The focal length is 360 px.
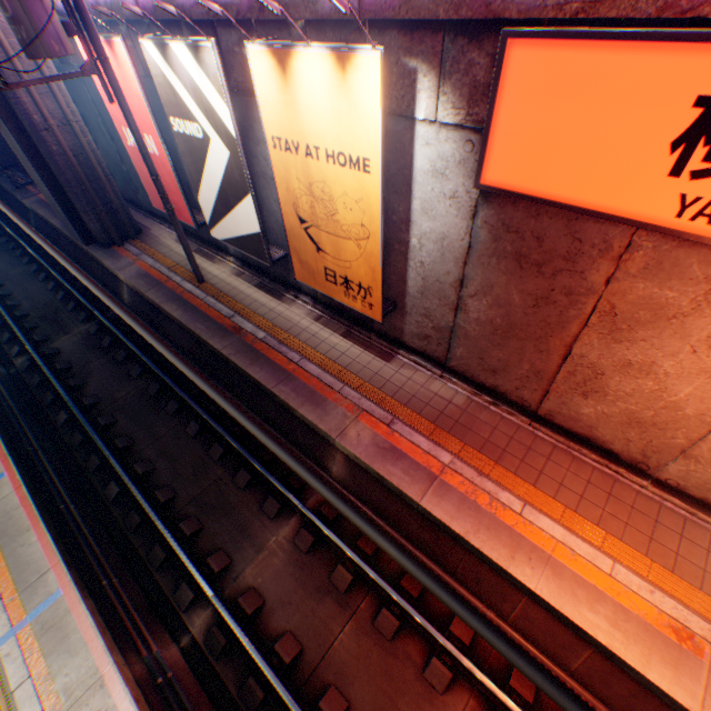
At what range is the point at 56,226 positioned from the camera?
48.6ft

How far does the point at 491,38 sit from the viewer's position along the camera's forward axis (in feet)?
13.1

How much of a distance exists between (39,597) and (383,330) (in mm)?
7749

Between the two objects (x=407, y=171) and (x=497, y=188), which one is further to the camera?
(x=407, y=171)

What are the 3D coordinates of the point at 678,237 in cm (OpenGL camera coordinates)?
(350, 128, -386)

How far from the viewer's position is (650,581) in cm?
521

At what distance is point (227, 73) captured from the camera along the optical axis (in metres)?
7.05

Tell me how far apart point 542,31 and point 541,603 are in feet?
23.8

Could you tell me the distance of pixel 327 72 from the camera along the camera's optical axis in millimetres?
4891

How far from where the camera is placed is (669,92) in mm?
3297

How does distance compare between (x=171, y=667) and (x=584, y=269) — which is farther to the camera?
(x=171, y=667)

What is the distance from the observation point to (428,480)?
644 centimetres

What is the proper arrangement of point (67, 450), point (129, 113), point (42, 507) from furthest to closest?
point (67, 450), point (129, 113), point (42, 507)

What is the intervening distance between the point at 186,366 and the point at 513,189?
4875mm

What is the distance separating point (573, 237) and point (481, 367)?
10.1 ft

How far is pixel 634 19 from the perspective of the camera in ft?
10.3

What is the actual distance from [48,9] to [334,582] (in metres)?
11.3

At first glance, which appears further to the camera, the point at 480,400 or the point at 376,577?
the point at 480,400

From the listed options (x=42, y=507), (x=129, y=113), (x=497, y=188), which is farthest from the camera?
(x=129, y=113)

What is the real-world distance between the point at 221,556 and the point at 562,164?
8313mm

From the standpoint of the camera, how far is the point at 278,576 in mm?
6609

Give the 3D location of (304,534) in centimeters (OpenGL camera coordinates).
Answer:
(-99, -350, -694)

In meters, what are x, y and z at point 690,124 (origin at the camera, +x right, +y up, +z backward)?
(3.13, 2.16, -3.33)
